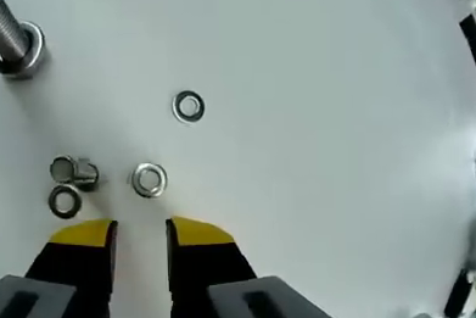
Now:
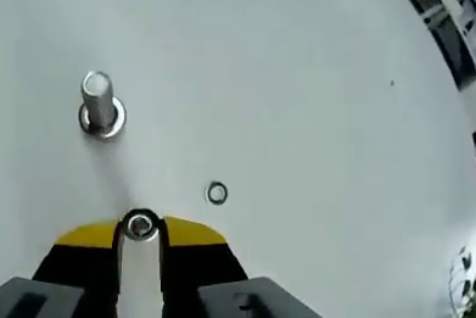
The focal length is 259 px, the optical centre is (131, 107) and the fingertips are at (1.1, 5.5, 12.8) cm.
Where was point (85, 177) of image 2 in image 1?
[18, 126]
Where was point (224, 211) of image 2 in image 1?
[204, 129]
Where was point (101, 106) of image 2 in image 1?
out of view
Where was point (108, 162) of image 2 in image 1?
[40, 97]
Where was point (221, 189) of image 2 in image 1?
[193, 100]
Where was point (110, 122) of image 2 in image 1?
[25, 49]
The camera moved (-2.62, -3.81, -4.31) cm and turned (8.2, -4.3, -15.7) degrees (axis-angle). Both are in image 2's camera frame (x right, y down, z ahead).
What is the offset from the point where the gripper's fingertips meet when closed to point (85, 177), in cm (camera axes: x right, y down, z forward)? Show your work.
In image 1: (18, 126)
Lens distortion: too large to triangulate
Depth ≈ 19.2 cm
Right of the camera ≈ -3.5 cm
Down from the camera ≈ 5.4 cm
From the fingertips = (right, down, depth) - fingertips = (-3.5, 5.4, 19.2) - (1.1, 5.5, 12.8) = (-4.6, -0.1, 6.4) cm
If I closed now, would that point be between the fingertips? no
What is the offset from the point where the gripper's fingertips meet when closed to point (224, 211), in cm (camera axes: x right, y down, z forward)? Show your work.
In image 1: (204, 129)
Lens distortion: too large to triangulate
Depth ≈ 18.4 cm
Right of the camera ≈ 7.4 cm
Down from the camera ≈ 8.3 cm
From the fingertips = (right, down, depth) - fingertips = (7.4, 8.3, 18.4) - (1.1, 5.5, 12.8) = (6.3, 2.8, 5.6) cm
If I closed now, would that point be between the fingertips? no
